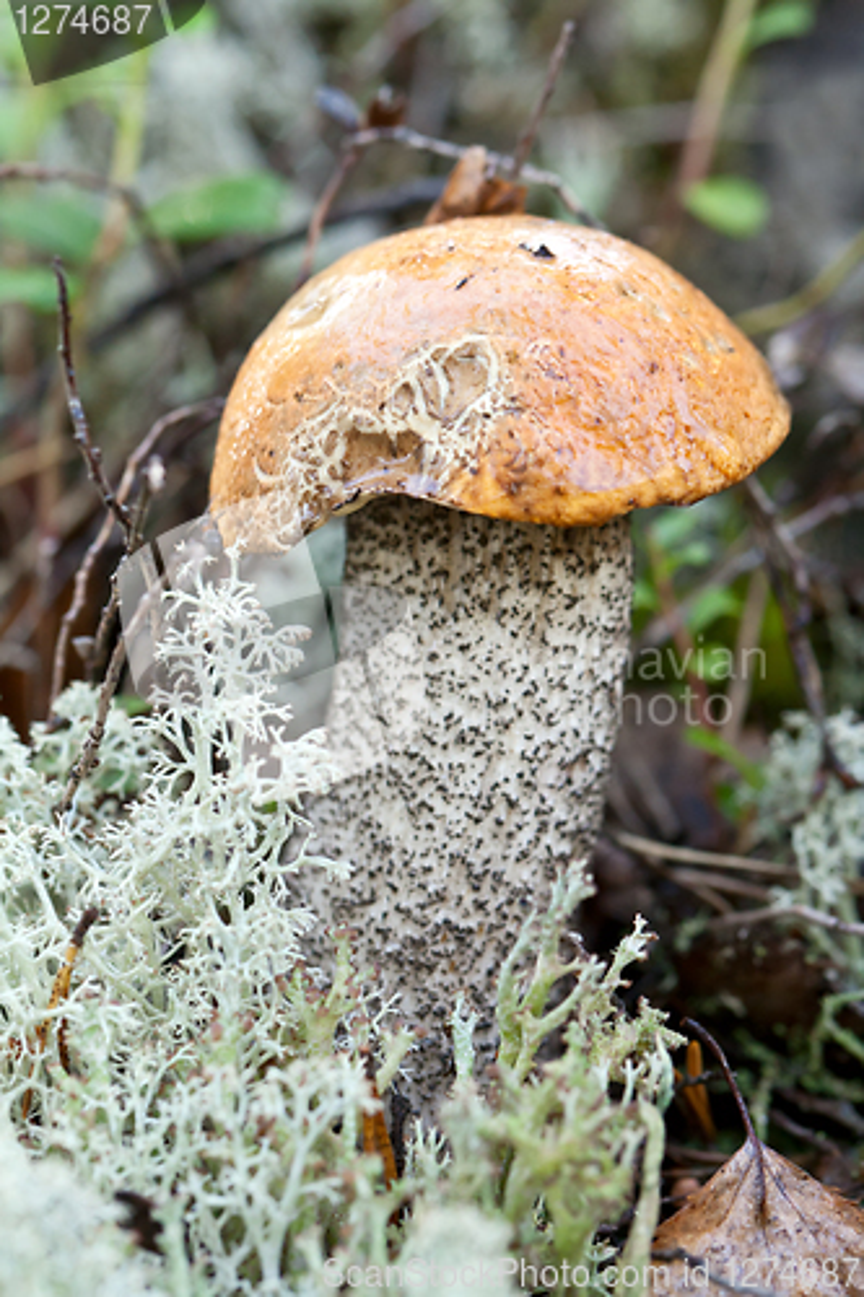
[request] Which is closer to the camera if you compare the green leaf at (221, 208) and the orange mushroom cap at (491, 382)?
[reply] the orange mushroom cap
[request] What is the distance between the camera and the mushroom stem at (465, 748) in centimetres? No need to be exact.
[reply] roughly 18 cm
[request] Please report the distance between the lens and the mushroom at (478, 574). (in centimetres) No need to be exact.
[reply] roughly 17 cm
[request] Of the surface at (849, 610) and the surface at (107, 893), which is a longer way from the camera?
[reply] the surface at (849, 610)
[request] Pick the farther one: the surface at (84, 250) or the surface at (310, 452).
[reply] the surface at (84, 250)
